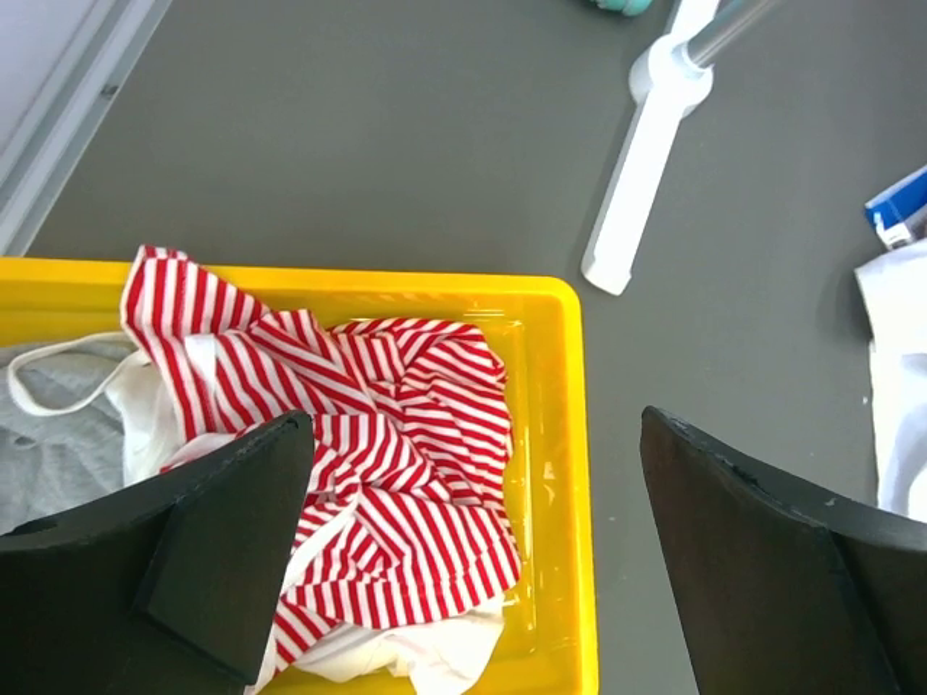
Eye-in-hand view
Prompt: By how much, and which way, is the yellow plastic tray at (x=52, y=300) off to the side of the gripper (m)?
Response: Left by 0.227 metres.

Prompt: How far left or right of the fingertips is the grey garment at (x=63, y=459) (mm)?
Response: Left by 207 millimetres.

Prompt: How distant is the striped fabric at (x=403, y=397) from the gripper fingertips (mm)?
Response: 190 millimetres.

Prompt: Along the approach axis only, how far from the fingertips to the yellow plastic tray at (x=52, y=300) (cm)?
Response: 13.0 centimetres.

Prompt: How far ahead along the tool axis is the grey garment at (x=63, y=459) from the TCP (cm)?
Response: 5.5 centimetres.

